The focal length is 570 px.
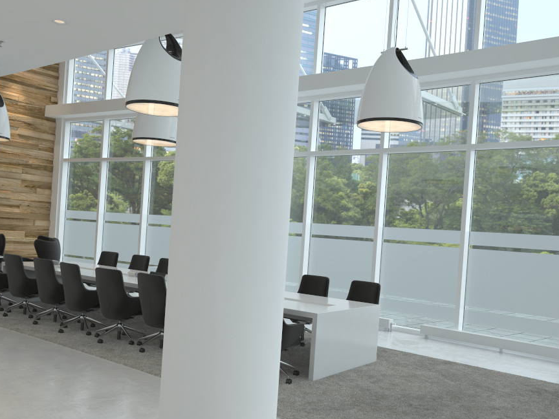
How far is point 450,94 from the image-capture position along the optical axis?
32.1ft

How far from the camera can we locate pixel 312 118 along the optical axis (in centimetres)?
1133

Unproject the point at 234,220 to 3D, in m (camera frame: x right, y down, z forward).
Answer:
(-0.23, 0.05, 2.89)

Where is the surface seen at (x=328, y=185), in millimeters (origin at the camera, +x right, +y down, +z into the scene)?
(959, -467, 11183)

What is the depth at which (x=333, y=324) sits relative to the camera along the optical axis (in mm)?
6382

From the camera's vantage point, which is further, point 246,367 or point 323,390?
point 323,390

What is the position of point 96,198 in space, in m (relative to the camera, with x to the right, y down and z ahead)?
(-4.86, -0.28, 15.18)

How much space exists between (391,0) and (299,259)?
5.10 m

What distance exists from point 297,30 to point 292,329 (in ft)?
11.8

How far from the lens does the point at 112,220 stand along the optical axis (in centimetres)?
1479

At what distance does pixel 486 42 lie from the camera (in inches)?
373

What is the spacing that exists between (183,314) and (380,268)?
7.81 m

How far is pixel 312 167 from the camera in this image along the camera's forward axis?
11.4 metres

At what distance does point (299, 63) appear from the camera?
3184mm

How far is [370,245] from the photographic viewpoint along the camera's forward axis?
34.5 ft

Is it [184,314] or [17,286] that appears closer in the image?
[184,314]

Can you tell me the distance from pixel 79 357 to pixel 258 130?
4.66m

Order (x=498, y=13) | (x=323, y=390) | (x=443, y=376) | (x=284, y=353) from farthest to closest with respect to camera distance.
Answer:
1. (x=498, y=13)
2. (x=284, y=353)
3. (x=443, y=376)
4. (x=323, y=390)

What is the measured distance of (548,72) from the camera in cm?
866

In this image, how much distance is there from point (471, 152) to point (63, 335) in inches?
266

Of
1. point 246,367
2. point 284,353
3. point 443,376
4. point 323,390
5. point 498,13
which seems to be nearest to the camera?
point 246,367

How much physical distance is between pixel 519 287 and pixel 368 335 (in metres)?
3.12
